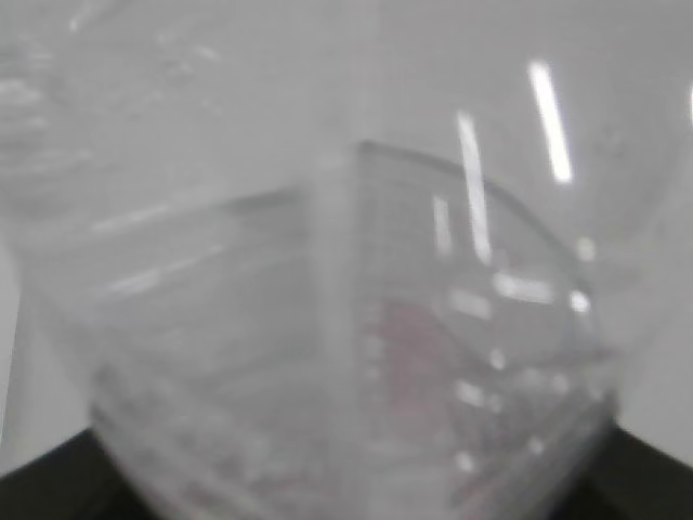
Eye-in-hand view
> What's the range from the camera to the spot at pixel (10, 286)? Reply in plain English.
The estimated depth of the spot at pixel (10, 286) from the camera is 463 millimetres.
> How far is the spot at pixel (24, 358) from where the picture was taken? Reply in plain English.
From the viewpoint of this photo, the spot at pixel (24, 358) is 452 millimetres away.
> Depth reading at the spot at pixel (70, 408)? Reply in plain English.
In this image, the depth of the spot at pixel (70, 408) is roughly 437 millimetres.
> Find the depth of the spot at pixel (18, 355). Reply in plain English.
The depth of the spot at pixel (18, 355) is 453 millimetres.
